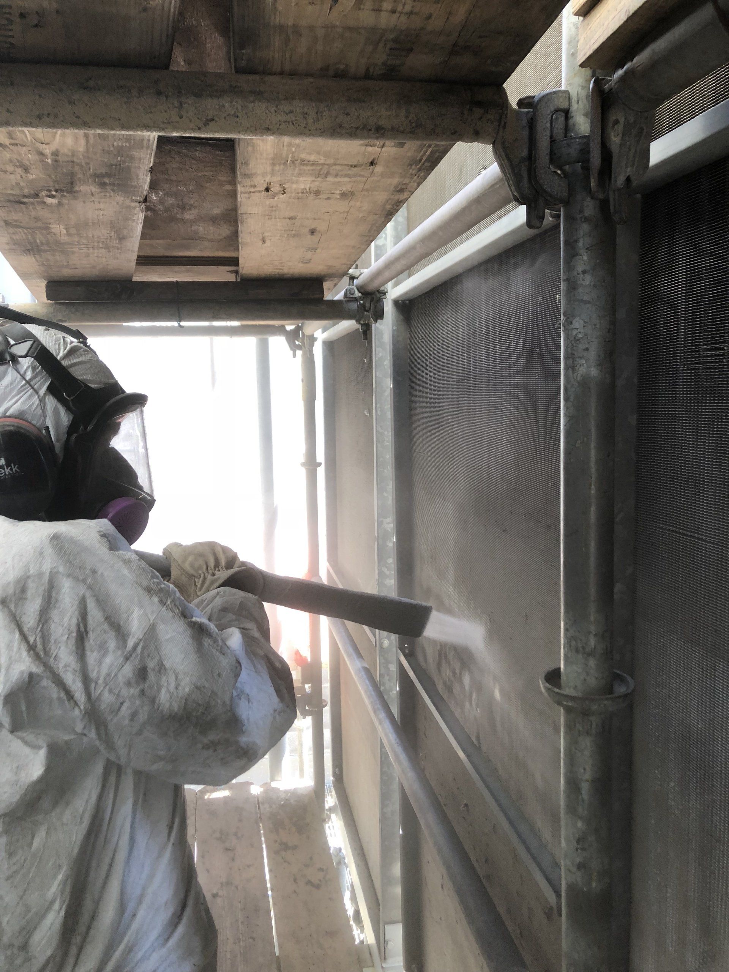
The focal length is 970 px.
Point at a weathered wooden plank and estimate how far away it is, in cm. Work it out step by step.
Location: (186, 291)
Edges: (46, 291), (322, 289)
Size in pixels = sqrt((322 - 46)^2 + (291 - 289)^2) = 276 px
Physical size ≈ 56.1 cm
Depth = focal length * physical size / size in pixels = 970 * 56.1 / 276 = 197.2 cm
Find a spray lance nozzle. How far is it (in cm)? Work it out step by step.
Location: (321, 597)
Edges: (137, 553), (426, 623)
Size in pixels = sqrt((426 - 137)^2 + (623 - 553)^2) = 297 px
Physical size ≈ 46.2 cm
Depth = focal length * physical size / size in pixels = 970 * 46.2 / 297 = 150.9 cm
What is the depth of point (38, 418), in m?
1.251
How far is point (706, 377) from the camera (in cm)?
102.8
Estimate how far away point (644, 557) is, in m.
1.142
